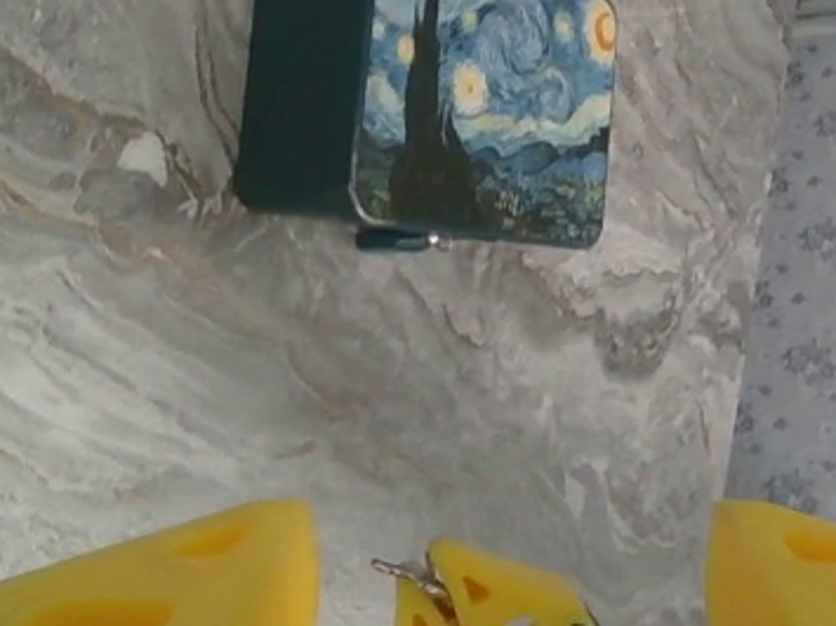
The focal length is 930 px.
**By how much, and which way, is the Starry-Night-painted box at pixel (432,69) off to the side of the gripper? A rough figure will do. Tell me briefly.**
Measured left/right from the fingertips, the Starry-Night-painted box at pixel (432,69) sits 3 cm left.

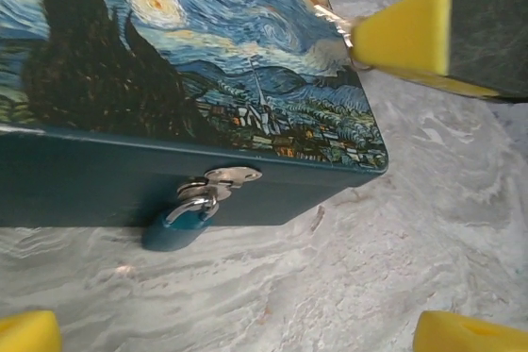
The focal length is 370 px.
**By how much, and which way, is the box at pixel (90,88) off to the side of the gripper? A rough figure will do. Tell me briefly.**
Measured left/right from the fingertips, the box at pixel (90,88) sits 4 cm left.

